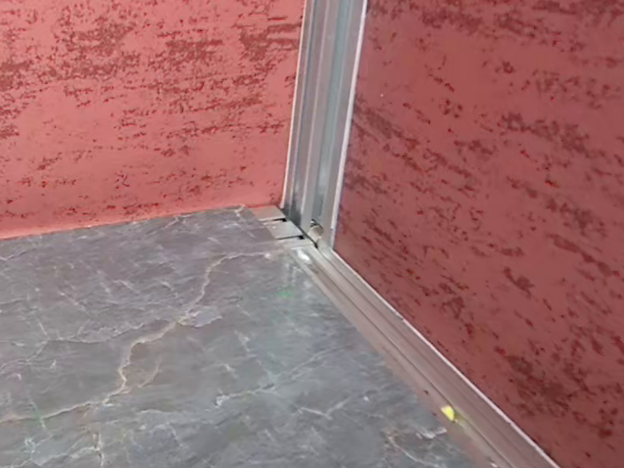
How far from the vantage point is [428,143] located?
0.468 metres

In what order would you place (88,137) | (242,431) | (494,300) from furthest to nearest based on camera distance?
1. (88,137)
2. (494,300)
3. (242,431)

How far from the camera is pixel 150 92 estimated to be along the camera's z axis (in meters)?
0.481

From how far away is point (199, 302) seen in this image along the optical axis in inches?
15.94

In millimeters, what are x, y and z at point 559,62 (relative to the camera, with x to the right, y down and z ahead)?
(111, -79, 383)

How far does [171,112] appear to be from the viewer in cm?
49.8

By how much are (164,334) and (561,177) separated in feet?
0.714

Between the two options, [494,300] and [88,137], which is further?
[88,137]

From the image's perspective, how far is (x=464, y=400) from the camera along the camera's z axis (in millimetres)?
434

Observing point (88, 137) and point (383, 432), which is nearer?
point (383, 432)

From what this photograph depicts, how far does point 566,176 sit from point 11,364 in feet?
0.996

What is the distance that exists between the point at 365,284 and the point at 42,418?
0.302 m

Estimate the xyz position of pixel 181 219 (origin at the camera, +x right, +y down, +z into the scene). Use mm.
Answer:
(-101, -11, 495)

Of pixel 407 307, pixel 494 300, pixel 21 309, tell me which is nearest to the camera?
pixel 21 309

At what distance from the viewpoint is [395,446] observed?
1.088 feet

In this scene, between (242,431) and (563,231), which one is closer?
(242,431)

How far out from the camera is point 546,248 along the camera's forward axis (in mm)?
403

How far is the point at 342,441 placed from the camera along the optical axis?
32.8 cm

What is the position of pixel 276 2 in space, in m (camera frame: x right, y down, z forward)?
(-0.031, -0.164, 0.507)

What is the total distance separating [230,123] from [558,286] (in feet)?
0.823

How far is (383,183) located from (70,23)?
9.98 inches

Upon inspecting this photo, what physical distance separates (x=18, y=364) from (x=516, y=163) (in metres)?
0.295

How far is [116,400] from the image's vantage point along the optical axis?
32.0 cm
